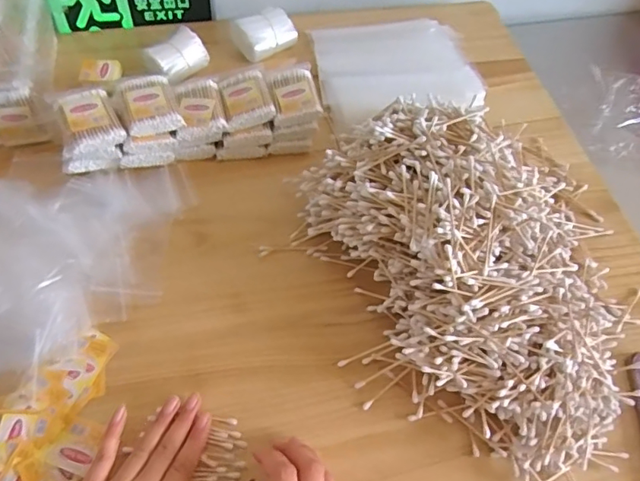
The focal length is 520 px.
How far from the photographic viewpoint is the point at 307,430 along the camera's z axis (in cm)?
45.6

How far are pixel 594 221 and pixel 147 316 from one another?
1.663 feet

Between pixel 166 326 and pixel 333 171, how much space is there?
0.745 feet

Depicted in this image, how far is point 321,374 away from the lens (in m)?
0.486

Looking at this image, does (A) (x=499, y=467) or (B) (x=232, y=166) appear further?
(B) (x=232, y=166)

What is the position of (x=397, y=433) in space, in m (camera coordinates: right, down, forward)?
(0.068, 0.169, 0.453)

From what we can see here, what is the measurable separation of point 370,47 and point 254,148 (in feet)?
0.808

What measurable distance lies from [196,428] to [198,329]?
0.100 m

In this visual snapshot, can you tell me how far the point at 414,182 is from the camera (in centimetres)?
48.2

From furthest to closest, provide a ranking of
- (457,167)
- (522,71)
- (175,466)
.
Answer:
(522,71) > (457,167) > (175,466)

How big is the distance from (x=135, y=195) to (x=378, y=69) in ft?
1.174

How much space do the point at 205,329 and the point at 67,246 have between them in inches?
6.33

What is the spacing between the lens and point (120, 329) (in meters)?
0.496

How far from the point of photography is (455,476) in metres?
0.441

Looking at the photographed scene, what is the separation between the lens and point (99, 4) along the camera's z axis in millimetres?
706

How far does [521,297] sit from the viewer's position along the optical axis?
0.439 metres

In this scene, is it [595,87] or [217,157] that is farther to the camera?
[595,87]

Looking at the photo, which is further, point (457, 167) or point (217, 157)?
point (217, 157)

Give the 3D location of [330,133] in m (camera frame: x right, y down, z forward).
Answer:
(0.013, -0.132, 0.638)

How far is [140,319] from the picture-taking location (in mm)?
505

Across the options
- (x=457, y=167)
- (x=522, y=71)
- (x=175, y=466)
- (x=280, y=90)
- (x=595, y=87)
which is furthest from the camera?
(x=595, y=87)

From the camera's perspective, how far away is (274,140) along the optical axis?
607mm

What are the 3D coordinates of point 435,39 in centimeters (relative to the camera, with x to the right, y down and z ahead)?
(16.5, -28.6, 73.6)
